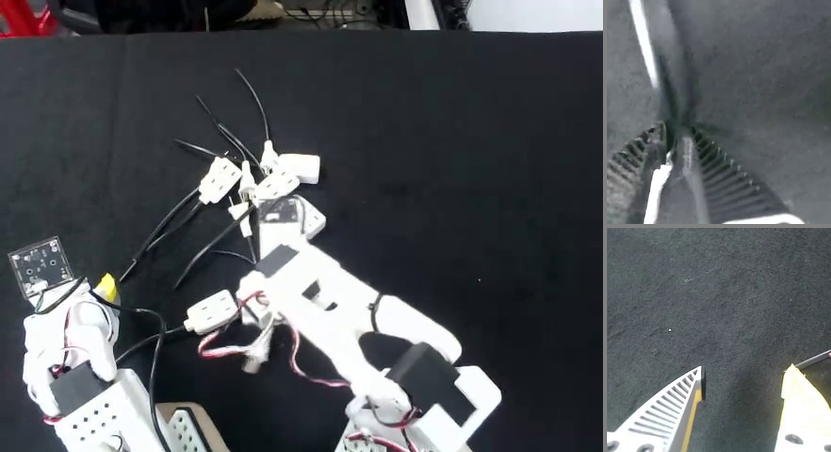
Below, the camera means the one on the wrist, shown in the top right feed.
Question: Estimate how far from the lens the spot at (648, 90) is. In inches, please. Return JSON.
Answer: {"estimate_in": 4.5}

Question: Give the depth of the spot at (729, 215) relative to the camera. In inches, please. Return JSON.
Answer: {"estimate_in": 3.3}

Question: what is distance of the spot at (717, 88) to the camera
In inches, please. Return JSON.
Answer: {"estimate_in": 4.5}

